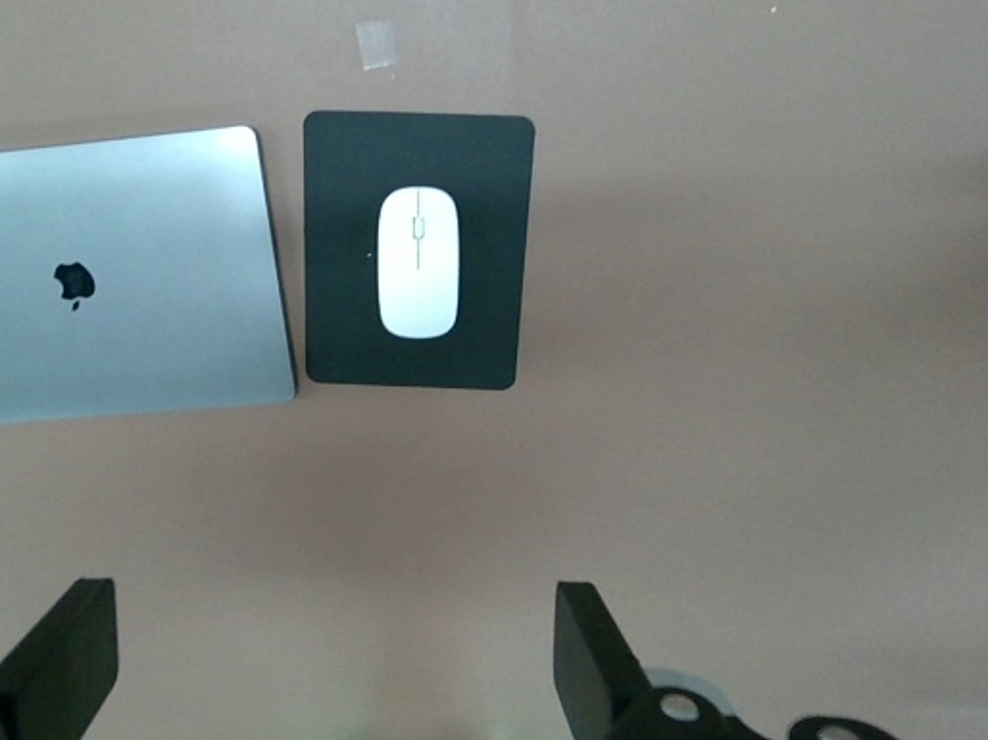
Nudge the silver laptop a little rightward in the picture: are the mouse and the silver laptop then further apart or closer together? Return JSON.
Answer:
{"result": "closer together"}
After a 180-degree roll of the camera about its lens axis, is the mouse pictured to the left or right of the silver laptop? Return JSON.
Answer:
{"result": "left"}
